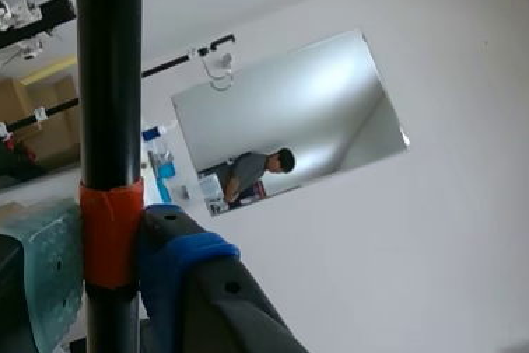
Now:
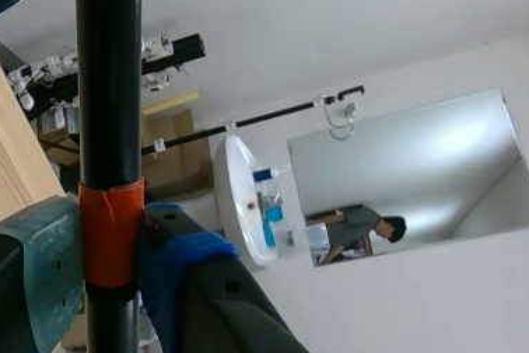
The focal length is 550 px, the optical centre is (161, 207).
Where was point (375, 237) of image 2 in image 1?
[268, 178]
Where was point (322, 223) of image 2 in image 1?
[214, 173]
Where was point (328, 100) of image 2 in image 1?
[201, 51]
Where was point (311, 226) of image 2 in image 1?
[203, 178]
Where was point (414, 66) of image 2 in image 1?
[283, 12]
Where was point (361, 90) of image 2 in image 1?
[232, 38]
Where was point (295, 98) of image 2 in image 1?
[172, 53]
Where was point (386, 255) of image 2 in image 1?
[279, 196]
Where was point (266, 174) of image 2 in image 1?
[154, 132]
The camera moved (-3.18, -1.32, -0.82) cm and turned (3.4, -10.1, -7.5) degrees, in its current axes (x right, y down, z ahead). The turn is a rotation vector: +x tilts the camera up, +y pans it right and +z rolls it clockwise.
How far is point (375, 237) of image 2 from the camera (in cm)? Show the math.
Match in image 1: (268, 178)
Lens distortion: small
Corrected for the turn = (268, 178) rotated by (-3.4, 10.1, 7.5) degrees = (374, 232)
Parallax in y = 232 − 237 = -5 px, too small to triangulate
Depth ≈ 249.1 cm
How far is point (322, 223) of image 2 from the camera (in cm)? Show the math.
Match in image 1: (214, 173)
Lens distortion: small
Corrected for the turn = (214, 173) rotated by (-3.4, 10.1, 7.5) degrees = (316, 219)
Parallax in x = 316 − 322 = -6 px, too small to triangulate
Depth ≈ 257.6 cm
